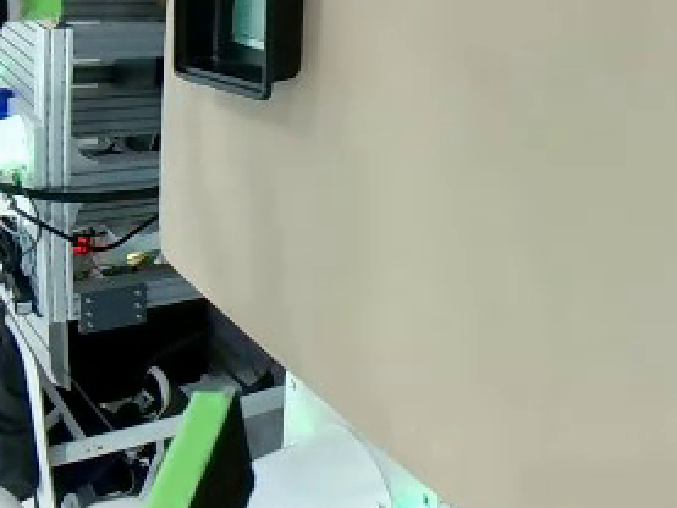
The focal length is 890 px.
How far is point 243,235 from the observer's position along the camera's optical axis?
2.049 ft

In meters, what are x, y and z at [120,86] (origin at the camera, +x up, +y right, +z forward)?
(0.430, -0.583, 2.240)

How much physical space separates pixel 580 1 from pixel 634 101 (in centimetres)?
5.1

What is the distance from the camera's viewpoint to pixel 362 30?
1.547ft

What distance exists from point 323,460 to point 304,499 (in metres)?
0.046

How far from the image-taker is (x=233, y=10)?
593 millimetres

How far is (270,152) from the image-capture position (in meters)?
0.578

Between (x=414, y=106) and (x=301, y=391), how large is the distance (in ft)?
1.524

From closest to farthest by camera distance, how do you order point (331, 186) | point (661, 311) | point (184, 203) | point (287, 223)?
1. point (661, 311)
2. point (331, 186)
3. point (287, 223)
4. point (184, 203)

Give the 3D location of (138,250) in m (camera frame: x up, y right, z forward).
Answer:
(0.004, -0.495, 2.121)

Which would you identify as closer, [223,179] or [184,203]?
[223,179]

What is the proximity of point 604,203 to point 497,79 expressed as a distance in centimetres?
8.3

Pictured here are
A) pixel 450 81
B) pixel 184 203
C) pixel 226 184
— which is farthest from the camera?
pixel 184 203

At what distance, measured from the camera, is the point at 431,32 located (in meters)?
0.424

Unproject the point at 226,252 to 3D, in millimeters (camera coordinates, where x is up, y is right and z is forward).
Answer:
(0, -85, 652)

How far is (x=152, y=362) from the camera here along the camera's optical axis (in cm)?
275.6

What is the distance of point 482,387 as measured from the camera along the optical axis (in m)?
0.434

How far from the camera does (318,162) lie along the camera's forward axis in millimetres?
528

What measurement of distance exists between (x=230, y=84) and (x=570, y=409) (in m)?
0.298

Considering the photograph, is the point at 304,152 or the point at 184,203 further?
the point at 184,203

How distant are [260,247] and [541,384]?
26.6 centimetres

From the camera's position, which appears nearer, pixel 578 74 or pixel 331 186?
pixel 578 74

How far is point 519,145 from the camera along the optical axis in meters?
0.387
